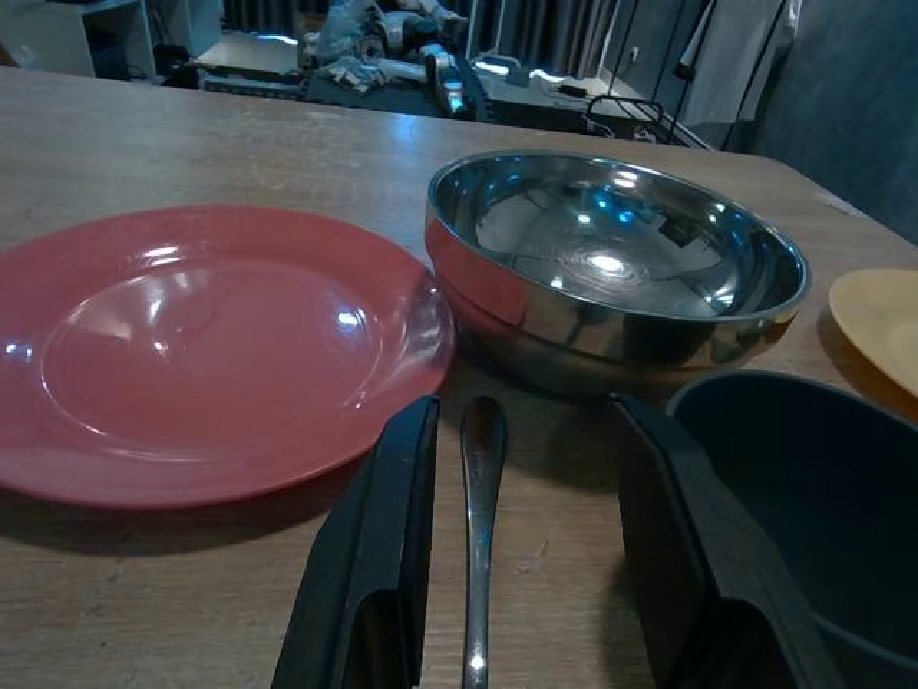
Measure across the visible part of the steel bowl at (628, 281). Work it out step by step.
Actual size ≈ 14.8 cm
Edge pixels: (430, 253), (798, 306)
Size in the image = √((798 − 430)² + (306 − 253)²) = 372 px
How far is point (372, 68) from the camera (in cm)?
153.2
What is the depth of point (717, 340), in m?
0.211
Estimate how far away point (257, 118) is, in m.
0.533
